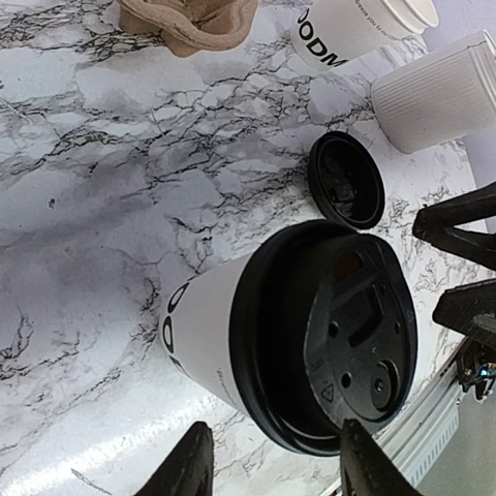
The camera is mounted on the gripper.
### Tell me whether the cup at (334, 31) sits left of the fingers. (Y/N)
N.

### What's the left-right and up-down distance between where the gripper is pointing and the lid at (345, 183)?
6.5 cm right, then 1.7 cm up.

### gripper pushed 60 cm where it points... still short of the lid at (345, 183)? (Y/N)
N.

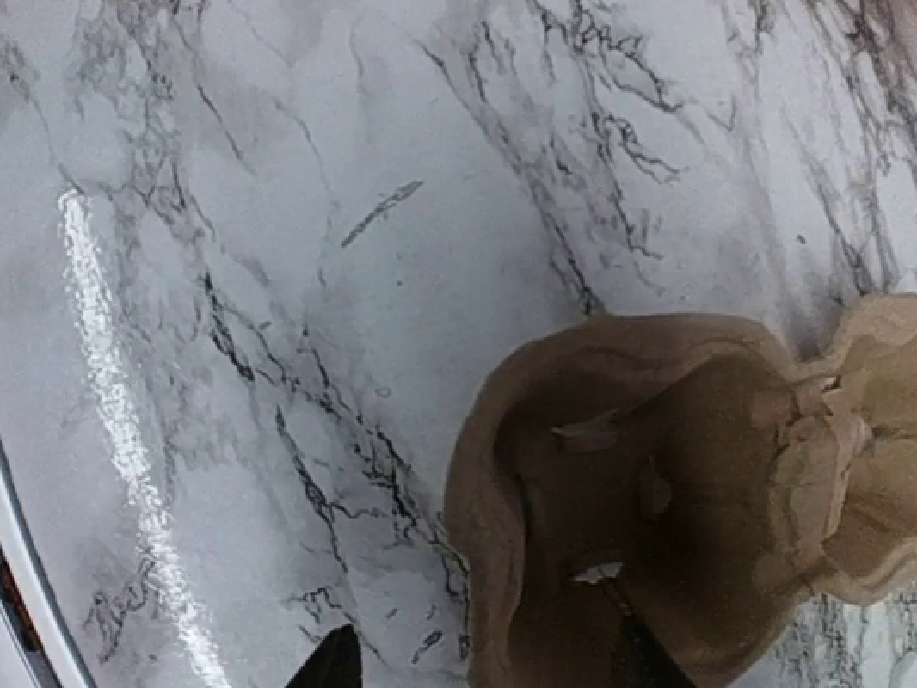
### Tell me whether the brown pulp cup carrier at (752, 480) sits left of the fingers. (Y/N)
N.

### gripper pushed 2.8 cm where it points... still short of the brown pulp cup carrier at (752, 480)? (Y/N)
Y.

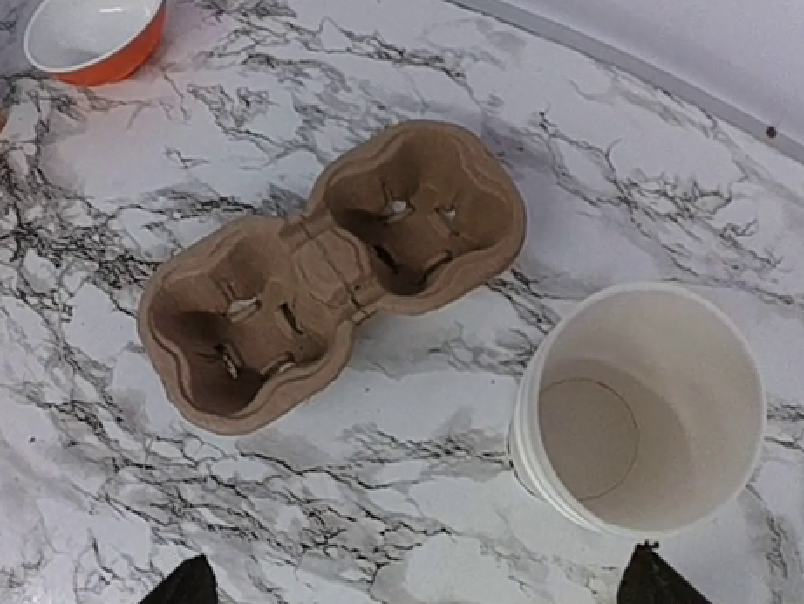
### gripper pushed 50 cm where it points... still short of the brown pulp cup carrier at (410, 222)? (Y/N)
N.

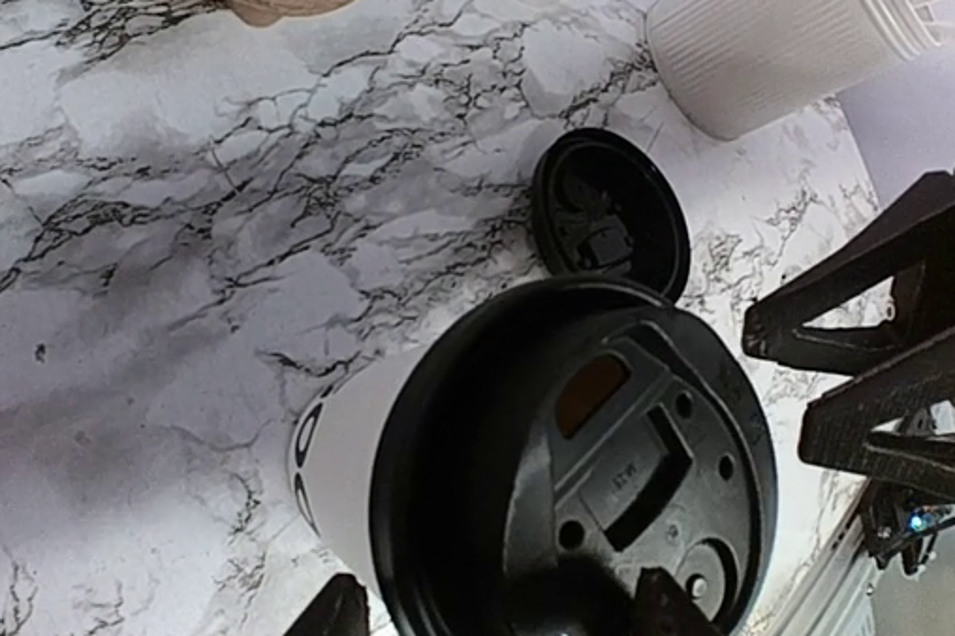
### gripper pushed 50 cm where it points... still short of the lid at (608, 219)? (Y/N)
N.

